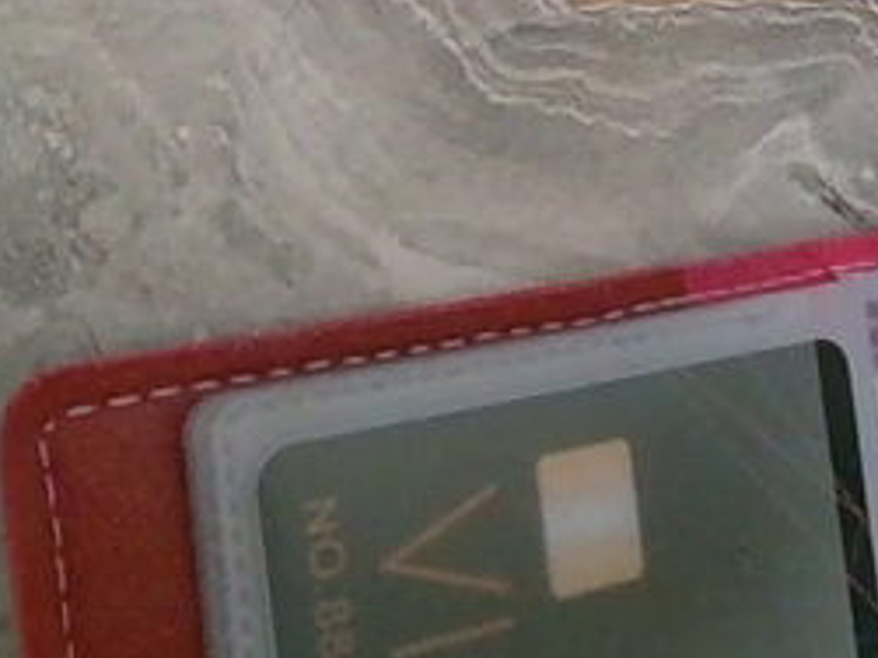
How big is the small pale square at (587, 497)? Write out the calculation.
Real size: about 1.1 cm
Opposite edges: (581, 447), (600, 589)
Apparent size = sqrt((600 - 581)^2 + (589 - 447)^2) = 143 px
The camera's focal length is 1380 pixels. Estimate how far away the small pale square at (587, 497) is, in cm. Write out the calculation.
Depth = focal length * real size / apparent size = 1380 * 1.1 / 143 = 10.6 cm
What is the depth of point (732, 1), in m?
0.13
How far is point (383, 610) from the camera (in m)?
0.10
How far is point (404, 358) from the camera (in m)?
0.11
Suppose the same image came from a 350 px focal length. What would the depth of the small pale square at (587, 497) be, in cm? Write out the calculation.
Depth = focal length * real size / apparent size = 350 * 1.1 / 143 = 2.7 cm
